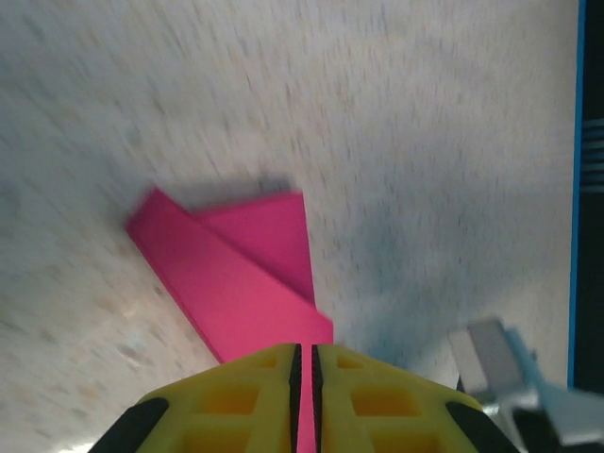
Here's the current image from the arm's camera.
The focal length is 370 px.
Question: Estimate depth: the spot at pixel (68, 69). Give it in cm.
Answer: 11.1 centimetres.

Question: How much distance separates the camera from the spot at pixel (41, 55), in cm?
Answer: 10.7 centimetres.

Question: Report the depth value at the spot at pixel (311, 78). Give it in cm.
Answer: 18.1 centimetres.

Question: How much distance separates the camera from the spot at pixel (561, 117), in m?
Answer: 0.502 metres.

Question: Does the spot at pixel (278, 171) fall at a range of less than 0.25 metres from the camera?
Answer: Yes.

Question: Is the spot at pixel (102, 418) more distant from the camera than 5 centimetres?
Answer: Yes.

